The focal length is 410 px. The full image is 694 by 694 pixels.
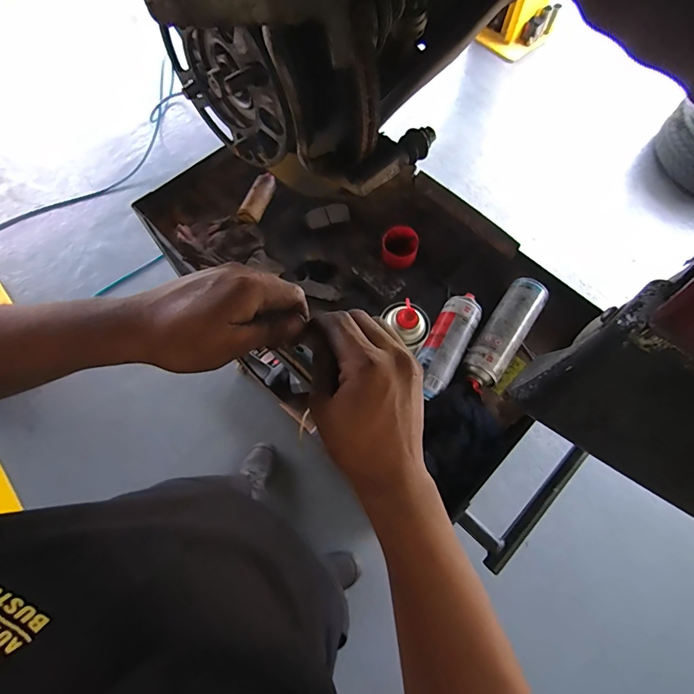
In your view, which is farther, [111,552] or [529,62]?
[529,62]

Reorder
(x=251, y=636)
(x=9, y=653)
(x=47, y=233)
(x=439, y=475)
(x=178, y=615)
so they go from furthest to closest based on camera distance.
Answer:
(x=47, y=233), (x=439, y=475), (x=251, y=636), (x=178, y=615), (x=9, y=653)

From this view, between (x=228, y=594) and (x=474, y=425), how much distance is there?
1.504 ft

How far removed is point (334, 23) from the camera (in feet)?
0.717

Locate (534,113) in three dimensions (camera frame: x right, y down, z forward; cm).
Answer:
(95.2, -118.7, 207.9)

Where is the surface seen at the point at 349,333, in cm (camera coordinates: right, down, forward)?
(0.2, -0.9, 28.4)

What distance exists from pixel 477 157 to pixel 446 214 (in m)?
1.418

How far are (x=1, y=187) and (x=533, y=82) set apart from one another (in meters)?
2.575

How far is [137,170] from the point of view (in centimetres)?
179.3

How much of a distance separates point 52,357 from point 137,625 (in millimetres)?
172

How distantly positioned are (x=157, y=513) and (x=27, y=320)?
0.574 ft

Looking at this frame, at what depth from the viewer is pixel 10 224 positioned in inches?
66.97

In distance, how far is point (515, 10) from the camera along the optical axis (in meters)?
1.960

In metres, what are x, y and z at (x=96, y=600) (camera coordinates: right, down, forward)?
(-0.136, 0.138, 0.222)

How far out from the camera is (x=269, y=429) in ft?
4.487

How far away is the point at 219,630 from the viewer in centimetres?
25.2

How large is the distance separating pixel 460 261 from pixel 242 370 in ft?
3.351

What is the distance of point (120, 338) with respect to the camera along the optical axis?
0.273 meters

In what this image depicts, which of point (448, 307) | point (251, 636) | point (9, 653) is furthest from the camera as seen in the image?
point (448, 307)

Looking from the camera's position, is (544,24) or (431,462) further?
(544,24)

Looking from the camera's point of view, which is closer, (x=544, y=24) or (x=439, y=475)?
(x=439, y=475)

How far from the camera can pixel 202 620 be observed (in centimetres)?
25.0

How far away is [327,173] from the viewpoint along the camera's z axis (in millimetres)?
347
